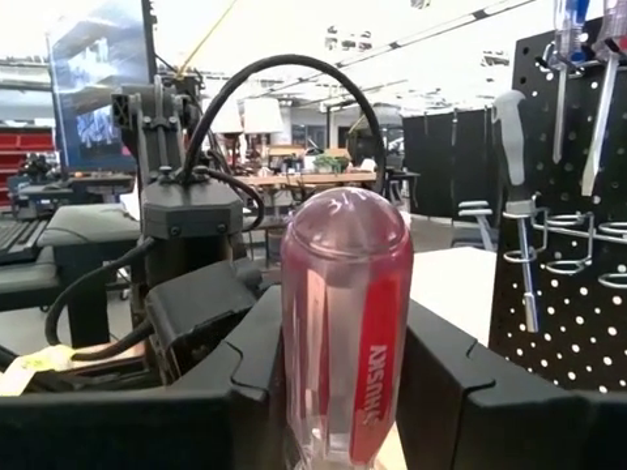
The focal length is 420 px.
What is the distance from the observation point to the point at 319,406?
0.251 feet

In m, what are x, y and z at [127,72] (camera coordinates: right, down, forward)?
(-0.386, -0.337, 0.861)

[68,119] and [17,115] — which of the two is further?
[17,115]

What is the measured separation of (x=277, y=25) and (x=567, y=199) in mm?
5109

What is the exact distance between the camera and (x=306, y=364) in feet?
0.24

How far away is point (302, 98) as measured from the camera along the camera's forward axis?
511.7 cm

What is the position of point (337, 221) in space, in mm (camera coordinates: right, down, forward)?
(4, -2, 69)

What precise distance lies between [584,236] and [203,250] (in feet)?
0.95

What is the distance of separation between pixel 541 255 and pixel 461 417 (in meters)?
0.35

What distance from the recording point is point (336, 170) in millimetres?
3013

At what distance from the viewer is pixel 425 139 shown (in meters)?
5.11

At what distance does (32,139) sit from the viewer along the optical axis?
16.457 feet

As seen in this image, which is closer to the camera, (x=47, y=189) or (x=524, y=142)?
(x=524, y=142)

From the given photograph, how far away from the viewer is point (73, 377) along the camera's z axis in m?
0.57

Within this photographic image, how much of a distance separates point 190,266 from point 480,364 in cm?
21.0

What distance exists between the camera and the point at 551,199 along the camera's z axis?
0.35 meters

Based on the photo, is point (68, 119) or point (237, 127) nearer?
point (68, 119)
